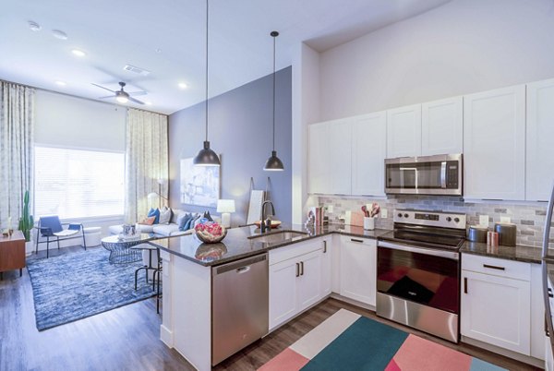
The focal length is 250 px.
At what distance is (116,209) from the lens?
6801 millimetres

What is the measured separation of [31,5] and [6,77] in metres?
3.22

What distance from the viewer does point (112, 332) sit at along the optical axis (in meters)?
2.61

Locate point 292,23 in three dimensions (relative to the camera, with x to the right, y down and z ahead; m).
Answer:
(0.20, -2.12, 3.31)

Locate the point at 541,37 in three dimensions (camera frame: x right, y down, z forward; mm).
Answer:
(2563, -1436, 2451)

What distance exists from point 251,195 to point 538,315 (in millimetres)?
4014

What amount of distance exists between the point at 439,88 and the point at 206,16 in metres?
2.97

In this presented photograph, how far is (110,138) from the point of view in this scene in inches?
261

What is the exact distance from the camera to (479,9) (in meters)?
2.76

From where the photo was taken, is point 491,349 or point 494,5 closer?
point 491,349

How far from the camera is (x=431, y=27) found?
306 centimetres

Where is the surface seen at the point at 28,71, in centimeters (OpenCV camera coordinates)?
(-465, -213, 473)

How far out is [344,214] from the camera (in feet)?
12.3

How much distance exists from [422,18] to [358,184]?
7.16 feet

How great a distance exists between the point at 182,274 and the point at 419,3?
12.8ft

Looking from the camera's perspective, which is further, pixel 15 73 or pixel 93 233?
pixel 93 233

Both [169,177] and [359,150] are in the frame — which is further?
[169,177]

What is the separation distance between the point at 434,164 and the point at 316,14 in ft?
7.49

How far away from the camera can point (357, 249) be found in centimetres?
302

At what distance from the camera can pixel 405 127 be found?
2.94 metres

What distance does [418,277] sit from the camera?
101 inches

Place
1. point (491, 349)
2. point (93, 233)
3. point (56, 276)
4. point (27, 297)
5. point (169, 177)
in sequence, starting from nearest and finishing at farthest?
point (491, 349), point (27, 297), point (56, 276), point (93, 233), point (169, 177)

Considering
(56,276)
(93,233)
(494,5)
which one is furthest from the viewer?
(93,233)
